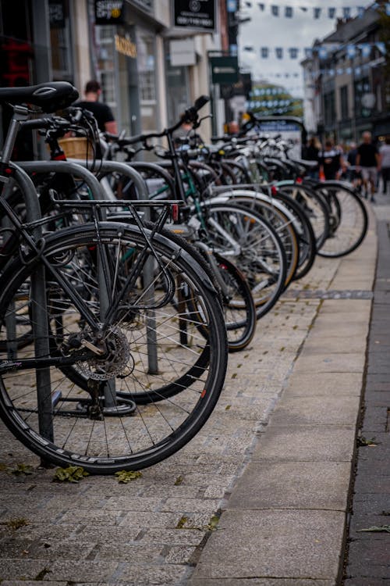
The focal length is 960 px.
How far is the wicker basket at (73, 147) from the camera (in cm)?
593.4
